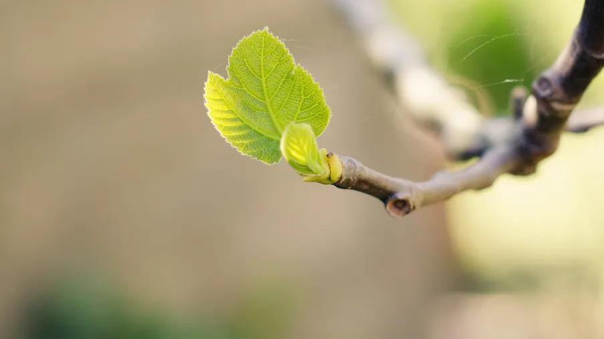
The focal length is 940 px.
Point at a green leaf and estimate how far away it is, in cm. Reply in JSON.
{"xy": [262, 98], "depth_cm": 19.9}
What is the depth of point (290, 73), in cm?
19.5
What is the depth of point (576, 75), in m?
0.226
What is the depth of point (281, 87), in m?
0.198
